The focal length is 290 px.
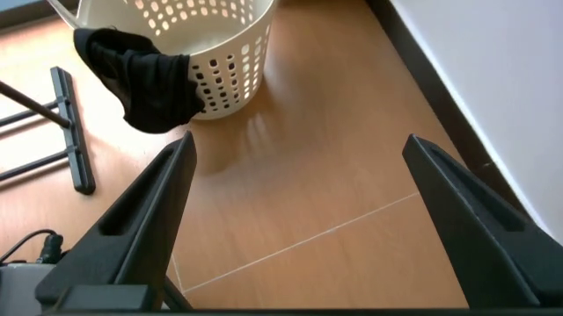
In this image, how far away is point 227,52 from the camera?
513mm

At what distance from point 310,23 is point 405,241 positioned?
2.376 ft

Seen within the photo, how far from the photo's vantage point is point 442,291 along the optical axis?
66.0 centimetres

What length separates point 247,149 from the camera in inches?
30.98

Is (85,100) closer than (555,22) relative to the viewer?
No

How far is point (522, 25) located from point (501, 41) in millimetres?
49

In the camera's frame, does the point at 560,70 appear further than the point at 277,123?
No

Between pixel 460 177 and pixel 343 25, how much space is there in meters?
0.92

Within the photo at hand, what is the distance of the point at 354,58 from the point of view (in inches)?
35.11

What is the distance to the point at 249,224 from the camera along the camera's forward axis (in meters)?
0.72

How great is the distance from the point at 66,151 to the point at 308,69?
707mm

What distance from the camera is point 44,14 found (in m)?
0.86

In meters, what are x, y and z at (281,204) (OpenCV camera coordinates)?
(0.006, 0.120, 0.737)

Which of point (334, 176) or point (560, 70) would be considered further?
point (334, 176)

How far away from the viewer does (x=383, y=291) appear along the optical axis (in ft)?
2.17

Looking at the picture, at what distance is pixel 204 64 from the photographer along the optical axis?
515 millimetres

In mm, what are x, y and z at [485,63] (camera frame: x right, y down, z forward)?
(488, -225, 664)

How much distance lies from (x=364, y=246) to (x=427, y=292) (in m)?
0.17

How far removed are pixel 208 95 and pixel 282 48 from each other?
0.38 m

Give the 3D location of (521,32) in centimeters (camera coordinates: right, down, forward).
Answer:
(49.1, -25.7, 56.8)

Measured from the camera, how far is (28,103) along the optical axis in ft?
2.20
